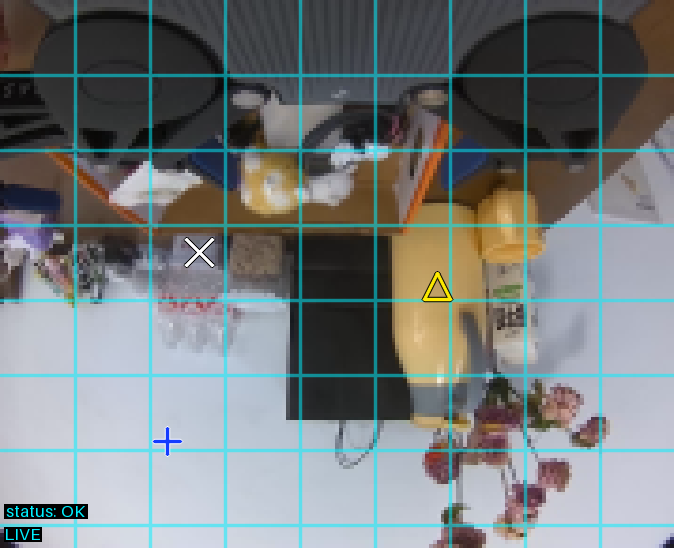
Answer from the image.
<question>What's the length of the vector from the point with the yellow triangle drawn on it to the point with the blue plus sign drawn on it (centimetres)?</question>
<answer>66.7 centimeters</answer>
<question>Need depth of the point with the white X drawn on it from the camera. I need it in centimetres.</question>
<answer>54.5 centimeters</answer>
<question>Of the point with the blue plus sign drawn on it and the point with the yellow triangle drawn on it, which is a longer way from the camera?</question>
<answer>the point with the blue plus sign drawn on it</answer>
